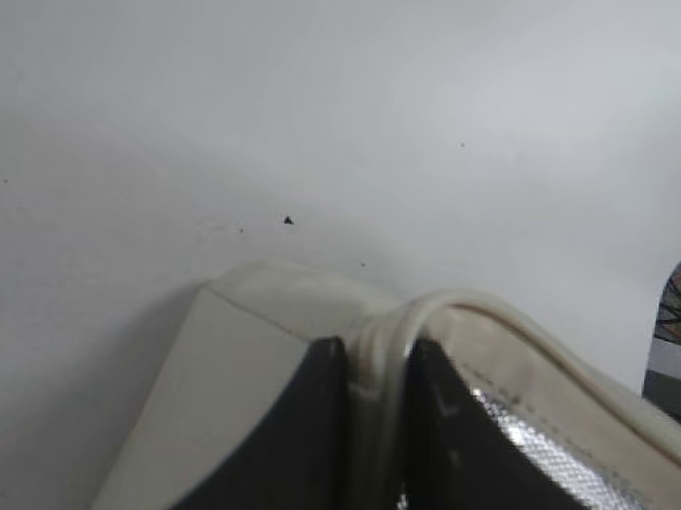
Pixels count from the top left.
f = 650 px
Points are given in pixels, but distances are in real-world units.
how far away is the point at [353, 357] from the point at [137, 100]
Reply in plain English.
That's roughly 17.5 centimeters.

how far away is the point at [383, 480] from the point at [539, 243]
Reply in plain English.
That's roughly 22.8 centimeters.

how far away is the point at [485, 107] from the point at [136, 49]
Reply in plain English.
That's roughly 16.0 centimeters.

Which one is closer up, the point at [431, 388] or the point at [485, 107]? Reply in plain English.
Looks like the point at [431, 388].

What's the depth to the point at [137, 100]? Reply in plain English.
Its depth is about 25.3 centimeters.

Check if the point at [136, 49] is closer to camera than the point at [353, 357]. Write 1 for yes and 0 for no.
0

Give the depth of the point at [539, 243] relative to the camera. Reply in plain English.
I'd say 31.4 centimeters.

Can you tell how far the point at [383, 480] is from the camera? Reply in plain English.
The point at [383, 480] sits about 10.9 centimeters away.

